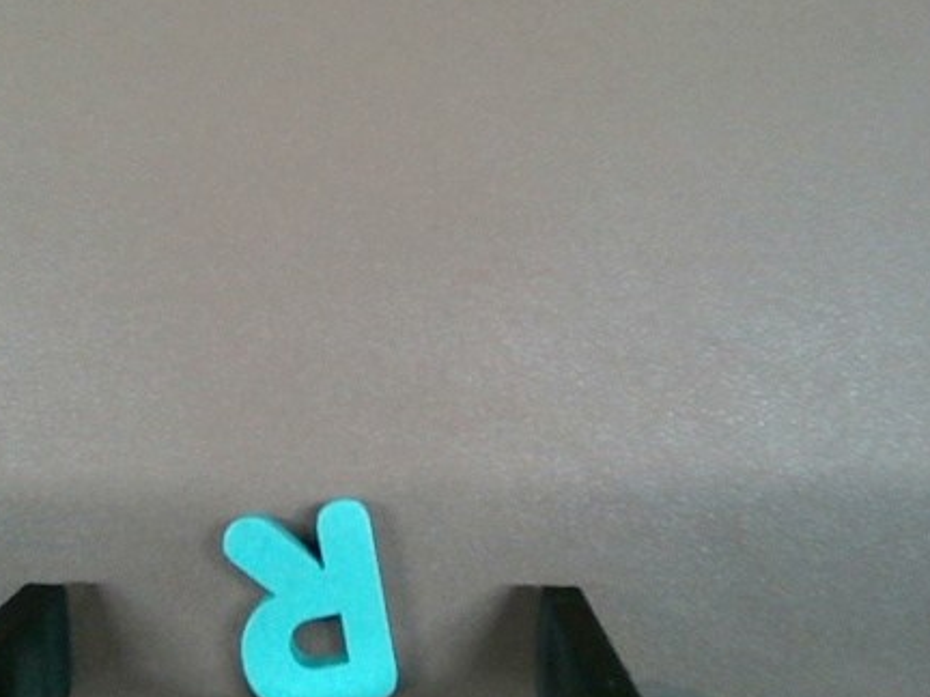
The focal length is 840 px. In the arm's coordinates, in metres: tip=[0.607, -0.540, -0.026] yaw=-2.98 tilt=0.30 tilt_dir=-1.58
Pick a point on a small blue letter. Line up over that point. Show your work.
Small blue letter: pixel (334, 588)
Spot straight below the gripper: (305, 627)
Gap right in the image ≈ 0.006 m
Gap up in the image ≈ 0.010 m
Image right, in the arm's axes = (cos(yaw), sin(yaw)) = (cos(-2.98), sin(-2.98)) = (-0.987, -0.161)
Image up, in the arm's axes = (-sin(yaw), cos(yaw)) = (0.161, -0.987)
Move = gap right × image right + gap up × image up = 0.006 × (-0.987, -0.161) + 0.010 × (0.161, -0.987) = (-0.004, -0.011) m
Target = tip + move = (0.607, -0.540) + (-0.004, -0.011) = (0.603, -0.551) m
Length of the move = √((-0.004)² + (-0.011)²) = 0.012 m
Lined up before the move (within 0.02 m)? 0.012 < 0.02, so yes
